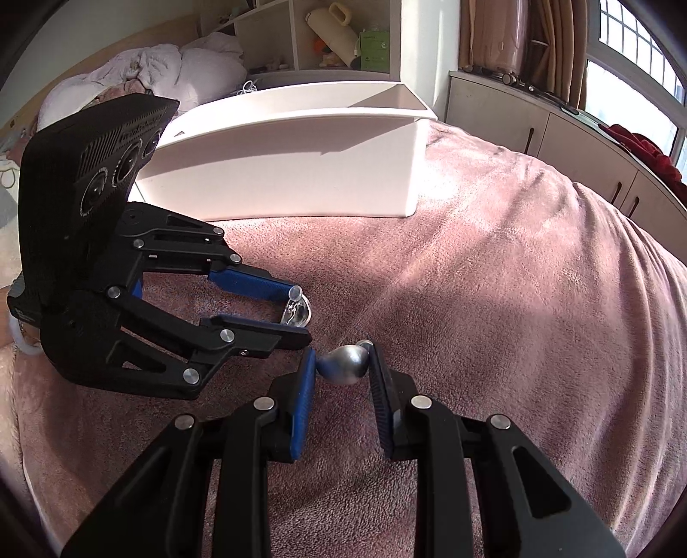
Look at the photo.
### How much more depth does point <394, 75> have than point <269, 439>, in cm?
41.8 cm.

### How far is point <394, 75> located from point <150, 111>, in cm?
64.0 cm.

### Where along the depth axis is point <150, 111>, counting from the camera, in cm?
7.0 cm.

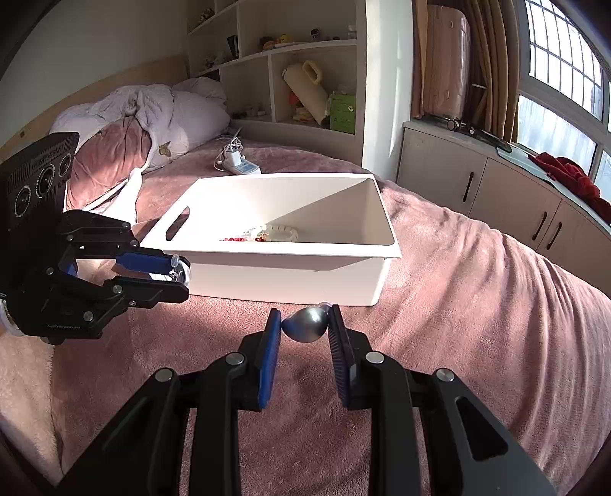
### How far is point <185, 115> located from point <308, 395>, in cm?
99.8 cm.

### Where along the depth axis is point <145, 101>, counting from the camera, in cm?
62.2 cm.

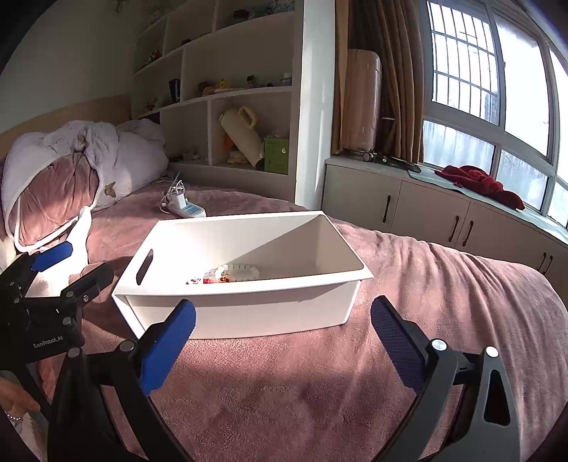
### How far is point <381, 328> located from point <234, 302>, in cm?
16.4 cm.

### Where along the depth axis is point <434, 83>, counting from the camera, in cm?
95.0 cm.

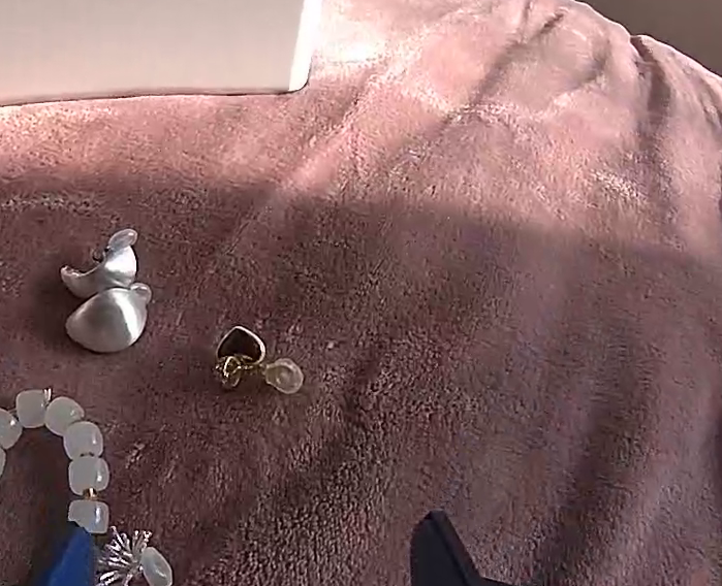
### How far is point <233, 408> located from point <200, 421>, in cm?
1.0 cm.

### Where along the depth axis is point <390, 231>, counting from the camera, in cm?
22.8 cm.

